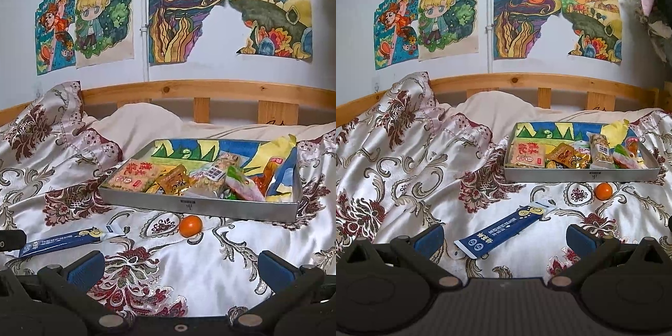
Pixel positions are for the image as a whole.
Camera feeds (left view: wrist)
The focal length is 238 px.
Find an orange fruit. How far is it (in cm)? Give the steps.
Pixel: (191, 226)
Opposite edges: (178, 231), (202, 221)
Apparent span = √((202 − 178)² + (231 − 221)²) = 26 px
Physical span ≈ 3.8 cm
Distance = focal length × physical span ÷ apparent span = 238 × 3.8 ÷ 26 = 34.8 cm
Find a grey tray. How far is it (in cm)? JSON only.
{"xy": [210, 206], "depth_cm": 35.8}
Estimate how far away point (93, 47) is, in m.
0.711
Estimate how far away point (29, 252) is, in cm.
28.9
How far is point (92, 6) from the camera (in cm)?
63.0
